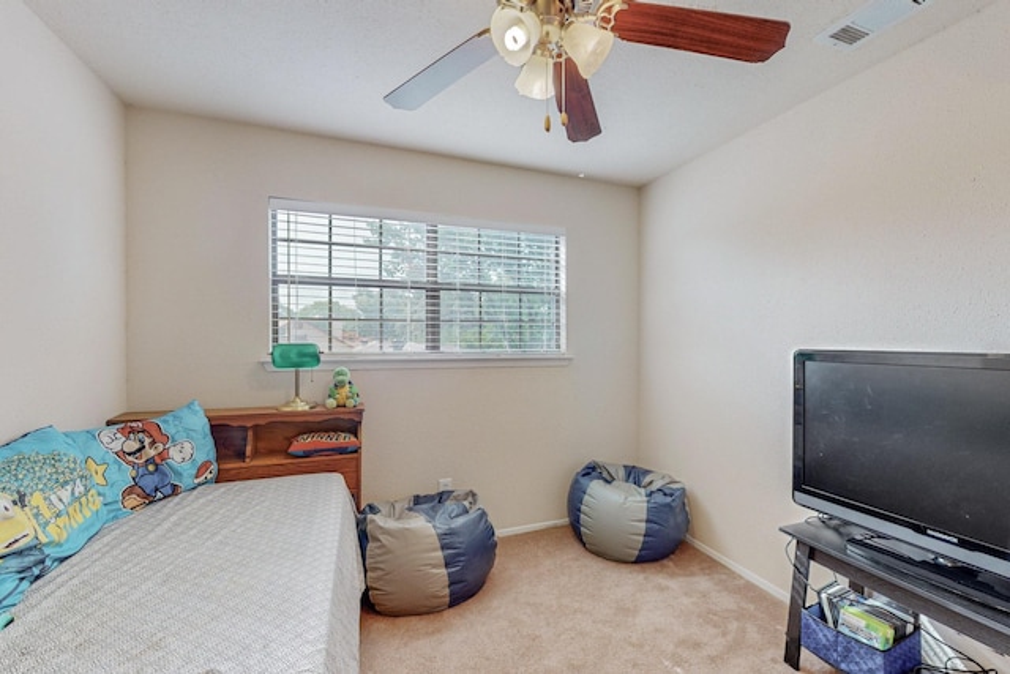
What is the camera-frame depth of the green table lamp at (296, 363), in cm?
230.5
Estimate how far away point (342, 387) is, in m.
2.461
